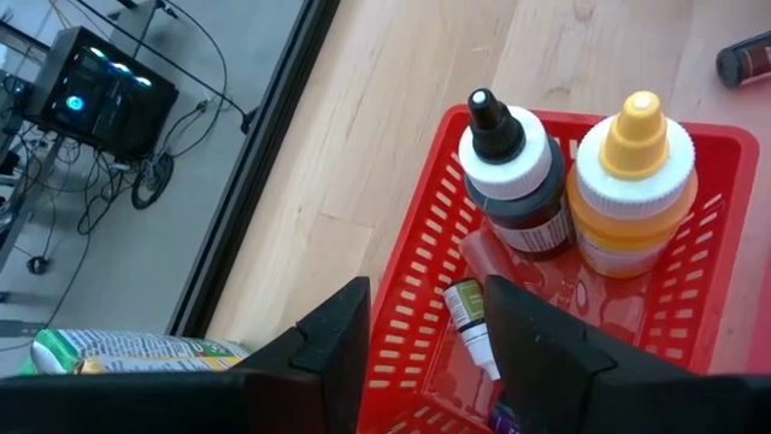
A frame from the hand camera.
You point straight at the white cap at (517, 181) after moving 2.8cm right and 2.7cm up.
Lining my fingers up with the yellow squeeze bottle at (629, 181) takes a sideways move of 5.0cm right.
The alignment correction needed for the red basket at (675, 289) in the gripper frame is 9.7cm right and 1.8cm down.
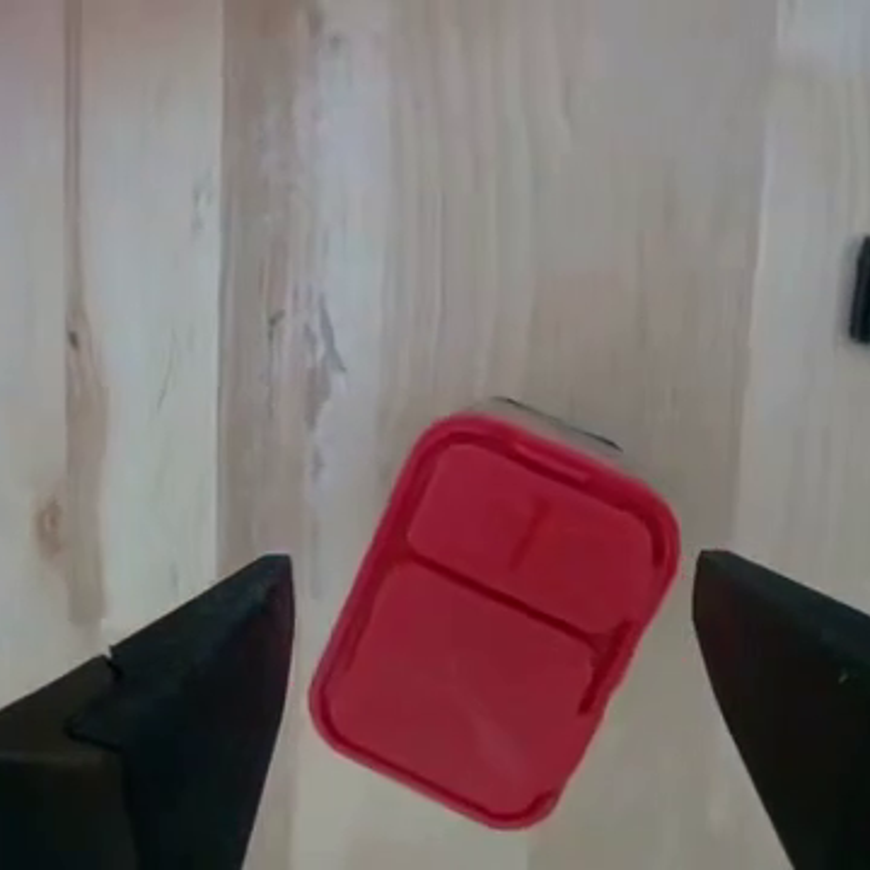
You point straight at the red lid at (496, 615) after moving 0.2cm right and 1.3cm down.
